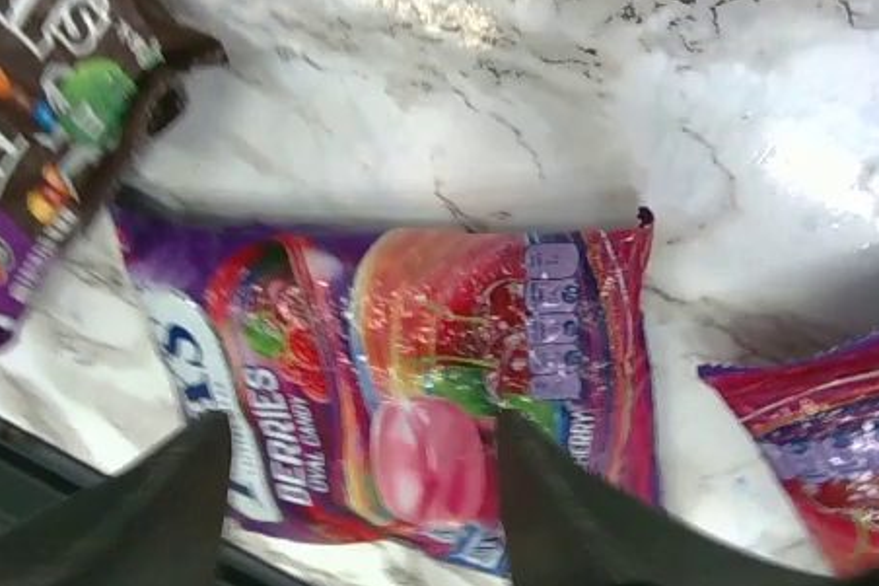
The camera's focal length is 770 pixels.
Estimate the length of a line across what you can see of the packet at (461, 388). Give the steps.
Actual size: about 13.6 cm
Edges: (174, 378), (650, 395)
Size in pixels = sqrt((650 - 174)^2 + (395 - 378)^2) = 476 px
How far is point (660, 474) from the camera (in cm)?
22.1
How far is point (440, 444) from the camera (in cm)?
20.3
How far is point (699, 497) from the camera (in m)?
0.22
